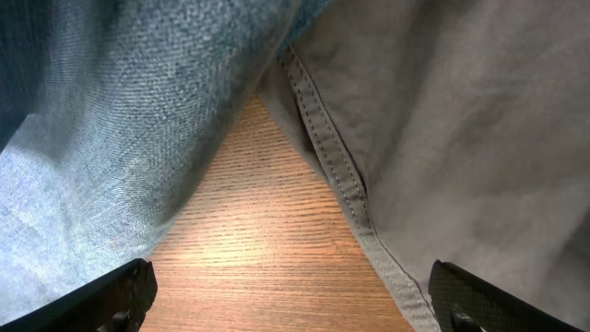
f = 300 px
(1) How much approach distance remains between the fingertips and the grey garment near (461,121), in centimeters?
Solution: roughly 2.9 centimeters
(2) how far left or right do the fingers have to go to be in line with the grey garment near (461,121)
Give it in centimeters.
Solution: right by 5.8 centimeters
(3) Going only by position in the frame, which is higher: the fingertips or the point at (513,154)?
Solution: the point at (513,154)
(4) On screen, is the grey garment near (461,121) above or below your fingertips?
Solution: above
